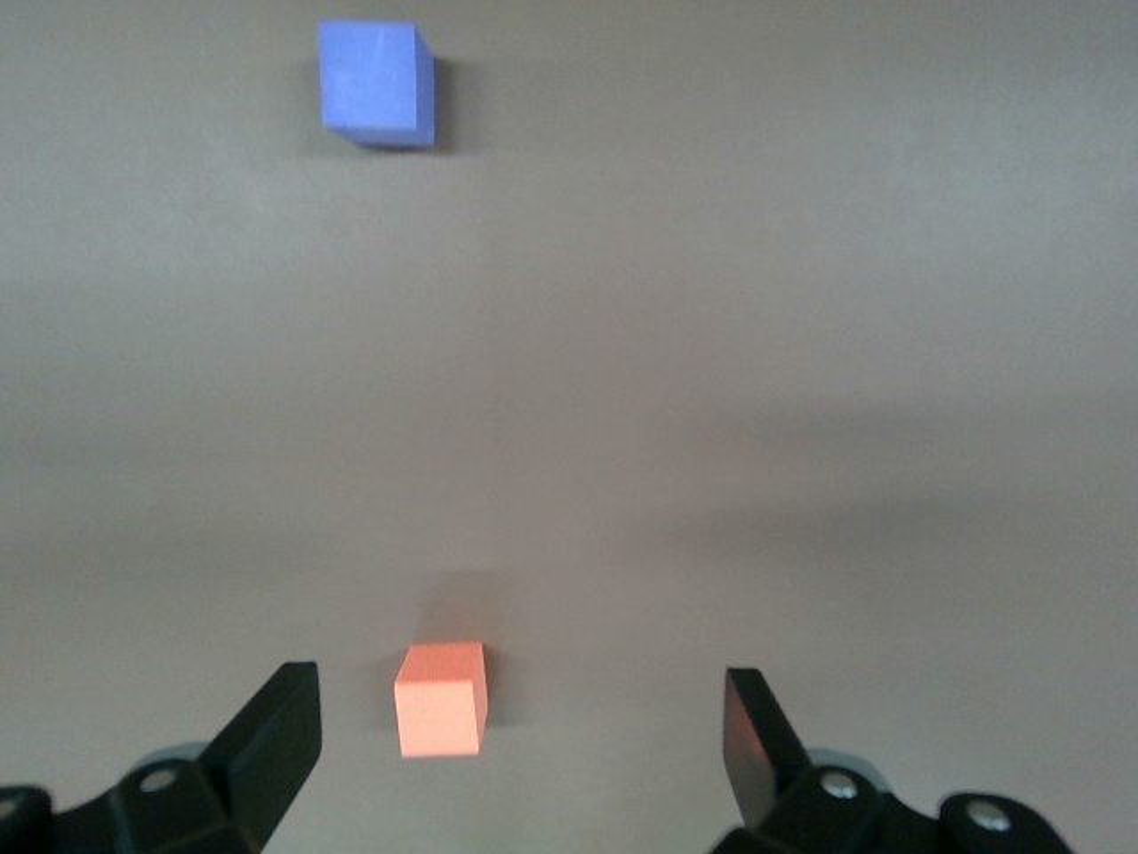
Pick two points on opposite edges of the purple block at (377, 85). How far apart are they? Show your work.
True size: about 7.1 cm
Endpoints: (320, 85), (434, 85)
Size in the image = 434 - 320 = 114 px
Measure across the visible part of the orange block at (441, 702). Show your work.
True size: about 8.5 cm
Endpoints: (441, 643), (441, 757)
Size in the image = 757 - 643 = 114 px
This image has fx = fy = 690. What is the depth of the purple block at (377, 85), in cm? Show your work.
Depth = focal length * true size / size in the image = 690 * 7.1 / 114 = 43.0 cm
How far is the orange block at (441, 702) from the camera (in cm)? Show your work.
Depth = focal length * true size / size in the image = 690 * 8.5 / 114 = 51.4 cm
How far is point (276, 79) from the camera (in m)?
0.47
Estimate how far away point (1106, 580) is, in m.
0.56
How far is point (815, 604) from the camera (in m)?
0.56
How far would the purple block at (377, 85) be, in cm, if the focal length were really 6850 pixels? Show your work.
Depth = focal length * true size / size in the image = 6850 * 7.1 / 114 = 426.6 cm
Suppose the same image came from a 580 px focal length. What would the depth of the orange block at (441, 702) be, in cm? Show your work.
Depth = focal length * true size / size in the image = 580 * 8.5 / 114 = 43.2 cm
